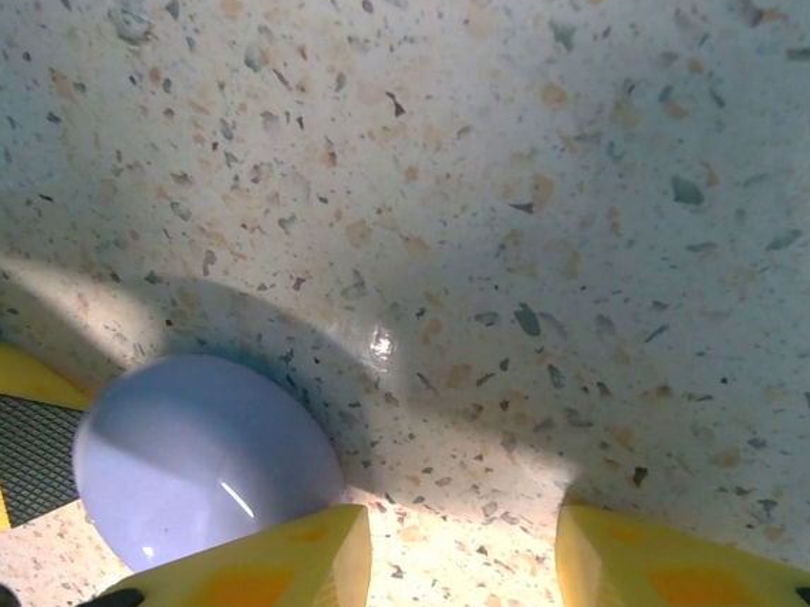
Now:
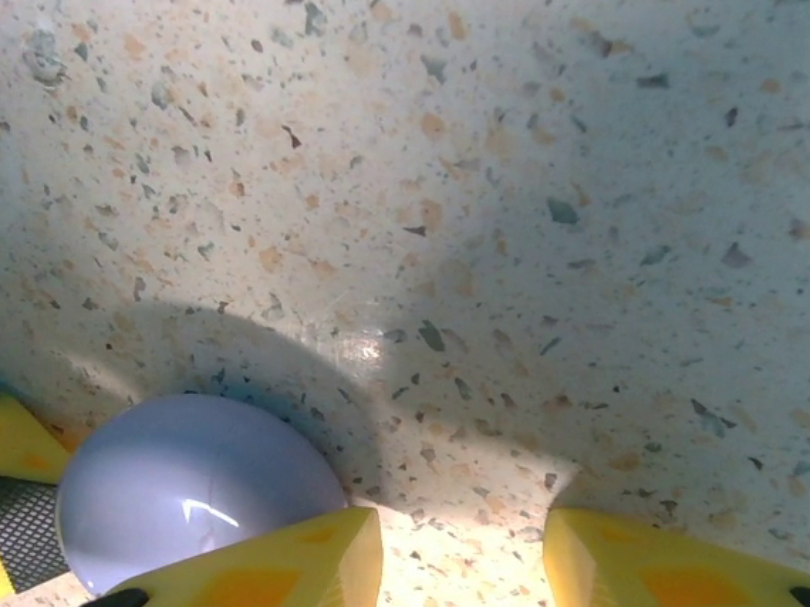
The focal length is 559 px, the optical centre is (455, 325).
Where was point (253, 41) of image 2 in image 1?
[364, 1]
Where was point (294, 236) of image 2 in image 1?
[387, 210]
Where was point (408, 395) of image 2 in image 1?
[494, 382]
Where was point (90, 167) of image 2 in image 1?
[169, 132]
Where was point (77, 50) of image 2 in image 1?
[168, 7]
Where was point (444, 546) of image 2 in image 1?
[515, 541]
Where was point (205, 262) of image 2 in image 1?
[285, 235]
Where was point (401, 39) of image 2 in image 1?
[529, 2]
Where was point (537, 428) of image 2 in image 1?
[633, 420]
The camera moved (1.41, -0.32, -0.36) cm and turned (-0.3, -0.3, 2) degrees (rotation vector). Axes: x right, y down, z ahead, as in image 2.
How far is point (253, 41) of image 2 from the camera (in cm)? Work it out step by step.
In image 1: (364, 1)
Lens distortion: small
Without the rotation = (364, 1) rotated by (0.3, 0.3, -2) degrees = (355, 1)
Disparity in x = 355 - 253 = 102 px
Pixels from centre = 355 - 455 = -100 px
Depth = (focal length * move right - pixels from centre * move ahead) / disparity = (559 * 1.41 - (-100) * (-0.36)) / 102 = (788.19 - 36) / 102 = 752.19 / 102 = 7.4 cm
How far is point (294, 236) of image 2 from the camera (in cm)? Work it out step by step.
In image 1: (387, 210)
Lens distortion: small
Without the rotation = (387, 210) rotated by (0.3, 0.3, -2) degrees = (386, 209)
Disparity in x = 386 - 294 = 92 px
Pixels from centre = 386 - 455 = -69 px
Depth = (focal length * move right - pixels from centre * move ahead) / disparity = (559 * 1.41 - (-69) * (-0.36)) / 92 = (788.19 - 24.84) / 92 = 763.35 / 92 = 8.3 cm
